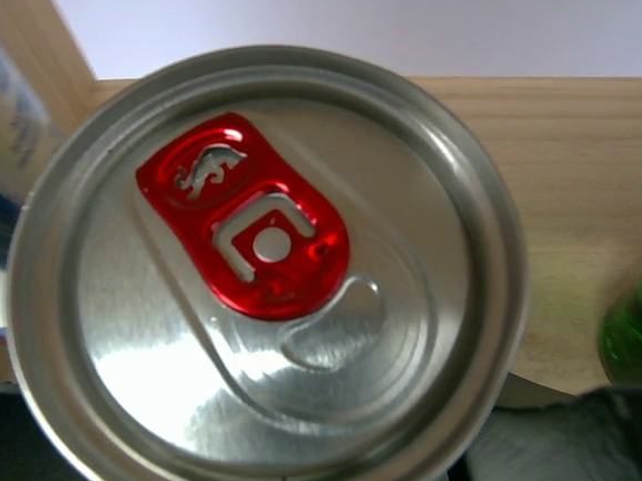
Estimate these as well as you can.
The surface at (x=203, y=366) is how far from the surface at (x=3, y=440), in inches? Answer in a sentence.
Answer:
In the real scene, the surface at (x=3, y=440) and the surface at (x=203, y=366) are separated by 0.9 in, point to point.
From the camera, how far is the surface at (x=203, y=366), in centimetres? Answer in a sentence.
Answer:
From the viewpoint of this photo, the surface at (x=203, y=366) is 5.1 cm away.
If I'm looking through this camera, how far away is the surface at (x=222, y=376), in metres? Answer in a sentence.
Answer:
The surface at (x=222, y=376) appears at a camera distance of 0.051 m.
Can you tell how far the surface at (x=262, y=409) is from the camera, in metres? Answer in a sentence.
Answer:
In this image, the depth of the surface at (x=262, y=409) is roughly 0.050 m.
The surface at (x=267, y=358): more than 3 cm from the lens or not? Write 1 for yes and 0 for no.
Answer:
1
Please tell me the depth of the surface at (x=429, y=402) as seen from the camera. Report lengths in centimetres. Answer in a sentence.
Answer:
The camera is separated from the surface at (x=429, y=402) by 3.2 cm.
